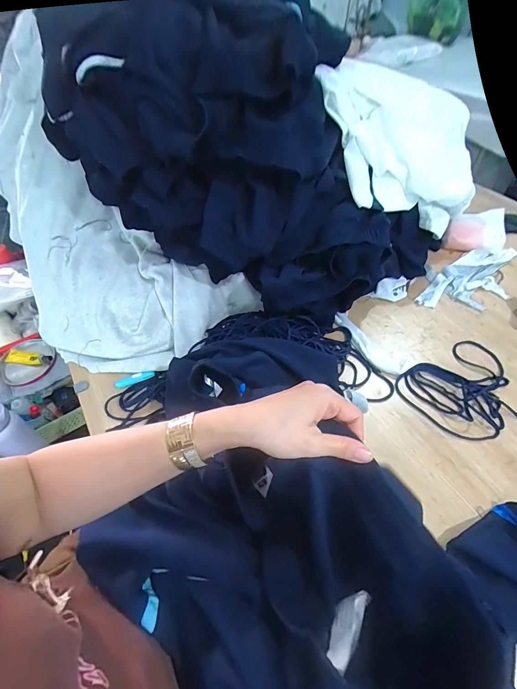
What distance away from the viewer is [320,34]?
1.933ft

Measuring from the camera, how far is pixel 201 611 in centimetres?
34.4

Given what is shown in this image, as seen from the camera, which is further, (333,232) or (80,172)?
(80,172)

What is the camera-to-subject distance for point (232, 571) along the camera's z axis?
364 millimetres

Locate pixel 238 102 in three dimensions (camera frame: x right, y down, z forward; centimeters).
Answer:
(-2.9, -34.3, 47.6)

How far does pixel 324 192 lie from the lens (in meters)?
0.540

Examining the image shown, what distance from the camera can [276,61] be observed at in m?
0.480

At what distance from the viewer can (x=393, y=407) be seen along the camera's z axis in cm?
55.1

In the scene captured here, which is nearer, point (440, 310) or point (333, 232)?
point (333, 232)

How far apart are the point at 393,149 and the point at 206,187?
367mm

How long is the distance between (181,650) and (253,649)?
0.071 metres

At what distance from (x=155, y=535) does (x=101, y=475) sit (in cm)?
14.2

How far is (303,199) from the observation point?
0.529 m

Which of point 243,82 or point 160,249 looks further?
point 160,249

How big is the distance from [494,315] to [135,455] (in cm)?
69.6

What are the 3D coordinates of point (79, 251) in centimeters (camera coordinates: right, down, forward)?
(-34.7, -18.0, 64.8)

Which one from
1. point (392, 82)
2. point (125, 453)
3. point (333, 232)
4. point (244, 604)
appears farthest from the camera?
point (392, 82)

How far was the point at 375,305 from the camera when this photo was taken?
0.697 m

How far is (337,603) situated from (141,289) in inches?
21.69

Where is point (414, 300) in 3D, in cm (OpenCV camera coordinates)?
(32.4, -9.1, 69.7)

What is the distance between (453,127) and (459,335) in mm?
409

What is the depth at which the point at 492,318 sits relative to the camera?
25.88 inches

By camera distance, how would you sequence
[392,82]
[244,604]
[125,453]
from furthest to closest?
[392,82] → [244,604] → [125,453]
